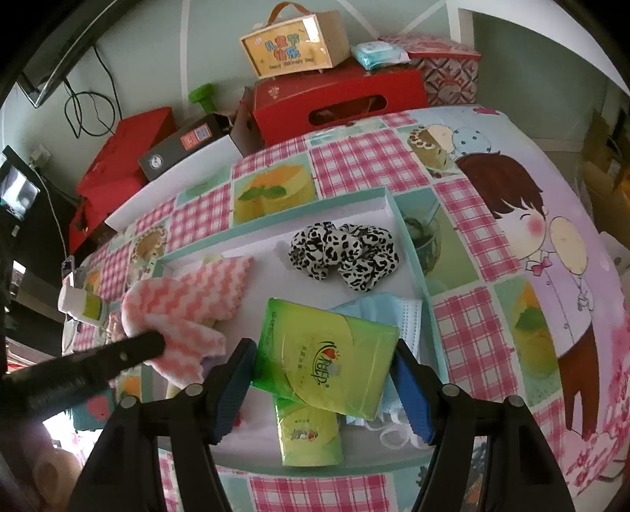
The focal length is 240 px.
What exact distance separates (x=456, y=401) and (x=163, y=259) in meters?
0.32

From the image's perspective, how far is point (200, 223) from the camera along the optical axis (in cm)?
31.1

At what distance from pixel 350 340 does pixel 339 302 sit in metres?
0.10

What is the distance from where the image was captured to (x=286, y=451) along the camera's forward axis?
14.4 cm

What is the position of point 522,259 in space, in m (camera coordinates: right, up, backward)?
(0.191, 0.017, -0.168)

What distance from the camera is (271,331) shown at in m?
0.11

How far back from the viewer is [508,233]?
183 millimetres

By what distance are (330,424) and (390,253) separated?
14.4 cm

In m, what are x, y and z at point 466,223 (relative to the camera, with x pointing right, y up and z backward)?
(0.144, 0.053, -0.202)

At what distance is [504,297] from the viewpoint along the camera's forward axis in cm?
16.4

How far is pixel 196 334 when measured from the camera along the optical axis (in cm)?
16.3

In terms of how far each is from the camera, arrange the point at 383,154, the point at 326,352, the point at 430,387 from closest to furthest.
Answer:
the point at 430,387 < the point at 326,352 < the point at 383,154

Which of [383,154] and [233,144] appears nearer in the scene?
[383,154]

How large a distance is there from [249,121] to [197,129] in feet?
0.46

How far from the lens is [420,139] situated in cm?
26.4

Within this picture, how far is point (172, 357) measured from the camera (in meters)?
0.14

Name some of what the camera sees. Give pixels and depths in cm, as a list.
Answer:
- green tissue pack [323,356]: 10.2 cm

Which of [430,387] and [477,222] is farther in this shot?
[477,222]
